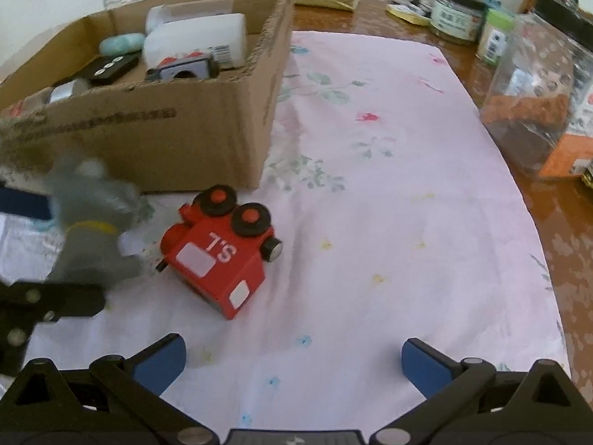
To close the gap between the train and the grey toy by moving only the grey toy, which way should the arm slide it in the image, right or left? Return JSON.
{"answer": "right"}

With x counting up from the image's left edge, would assigning the grey toy's x to the train by mistake give an x that is too large or too small? Return JSON.
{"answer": "too small"}

